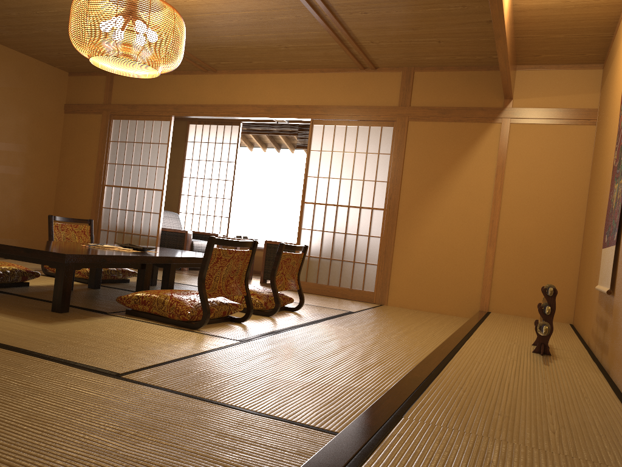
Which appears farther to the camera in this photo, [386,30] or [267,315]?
[386,30]

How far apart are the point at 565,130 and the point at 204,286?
3.81 m

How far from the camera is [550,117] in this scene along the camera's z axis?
16.7ft

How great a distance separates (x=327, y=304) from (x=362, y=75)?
8.34 feet

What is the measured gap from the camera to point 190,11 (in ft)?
15.9

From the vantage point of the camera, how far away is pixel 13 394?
1.69 metres

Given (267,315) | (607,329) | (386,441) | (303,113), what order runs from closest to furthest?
(386,441)
(607,329)
(267,315)
(303,113)

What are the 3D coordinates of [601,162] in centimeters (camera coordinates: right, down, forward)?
(227, -64, 421)

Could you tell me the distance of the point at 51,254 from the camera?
3.02 meters

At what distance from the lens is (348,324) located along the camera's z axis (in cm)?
399

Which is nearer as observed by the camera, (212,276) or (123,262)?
(212,276)

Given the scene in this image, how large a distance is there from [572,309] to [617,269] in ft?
7.75

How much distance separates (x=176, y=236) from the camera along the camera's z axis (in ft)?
23.2

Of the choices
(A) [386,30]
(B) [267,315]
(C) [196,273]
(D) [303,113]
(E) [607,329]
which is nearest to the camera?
(E) [607,329]

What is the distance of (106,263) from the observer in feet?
11.4

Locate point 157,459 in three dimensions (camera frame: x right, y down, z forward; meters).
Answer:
(-0.38, 0.54, 1.34)

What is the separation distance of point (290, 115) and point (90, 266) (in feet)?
11.2

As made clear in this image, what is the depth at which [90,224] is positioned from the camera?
527cm

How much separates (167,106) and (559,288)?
4.97 metres

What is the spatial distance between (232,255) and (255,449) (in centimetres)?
187

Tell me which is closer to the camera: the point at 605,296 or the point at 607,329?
the point at 607,329

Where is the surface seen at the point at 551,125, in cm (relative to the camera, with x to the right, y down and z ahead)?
(228, -112, 510)

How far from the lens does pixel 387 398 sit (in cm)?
179
